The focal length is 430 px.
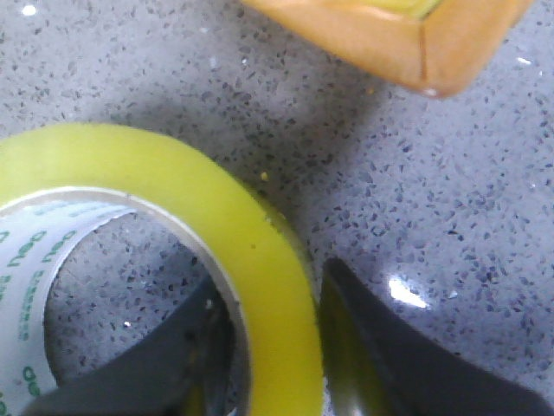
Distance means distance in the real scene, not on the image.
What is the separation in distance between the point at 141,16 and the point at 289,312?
0.368ft

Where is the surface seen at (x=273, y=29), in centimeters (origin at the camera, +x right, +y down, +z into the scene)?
(-0.1, -5.3, 14.0)

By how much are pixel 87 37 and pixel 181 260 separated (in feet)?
0.272

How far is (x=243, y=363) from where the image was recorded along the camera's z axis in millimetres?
87

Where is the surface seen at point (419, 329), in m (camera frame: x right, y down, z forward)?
(0.043, 0.042, 0.130)

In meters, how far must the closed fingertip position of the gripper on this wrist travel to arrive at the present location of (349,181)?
0.047

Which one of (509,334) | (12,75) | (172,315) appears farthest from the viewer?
(12,75)

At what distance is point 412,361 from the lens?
2.65 inches

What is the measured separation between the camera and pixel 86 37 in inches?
5.82

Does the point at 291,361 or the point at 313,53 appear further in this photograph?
the point at 313,53

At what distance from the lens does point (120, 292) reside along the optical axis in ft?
0.461

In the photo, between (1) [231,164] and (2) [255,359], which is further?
(1) [231,164]

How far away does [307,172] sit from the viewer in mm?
137

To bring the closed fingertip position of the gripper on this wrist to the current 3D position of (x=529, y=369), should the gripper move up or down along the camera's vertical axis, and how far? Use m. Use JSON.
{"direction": "down", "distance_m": 0.019}

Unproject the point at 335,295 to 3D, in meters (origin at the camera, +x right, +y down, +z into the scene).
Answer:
(0.013, 0.024, 0.097)

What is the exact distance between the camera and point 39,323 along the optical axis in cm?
14.1

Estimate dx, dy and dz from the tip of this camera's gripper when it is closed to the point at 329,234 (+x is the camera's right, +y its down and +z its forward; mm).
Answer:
(17, -19, 18)

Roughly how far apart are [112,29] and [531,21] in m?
0.135

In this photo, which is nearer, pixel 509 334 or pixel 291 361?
pixel 291 361

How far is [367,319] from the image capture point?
0.272 ft

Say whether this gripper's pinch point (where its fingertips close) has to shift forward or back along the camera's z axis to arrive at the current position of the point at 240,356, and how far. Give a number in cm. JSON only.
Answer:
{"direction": "back", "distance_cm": 2.9}

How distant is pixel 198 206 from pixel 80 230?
0.211 feet

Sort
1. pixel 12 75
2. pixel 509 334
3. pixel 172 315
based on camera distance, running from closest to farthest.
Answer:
pixel 172 315 < pixel 509 334 < pixel 12 75

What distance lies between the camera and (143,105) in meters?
0.143

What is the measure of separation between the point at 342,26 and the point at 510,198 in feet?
0.284

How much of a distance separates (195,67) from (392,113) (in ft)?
0.217

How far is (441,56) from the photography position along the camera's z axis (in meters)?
0.070
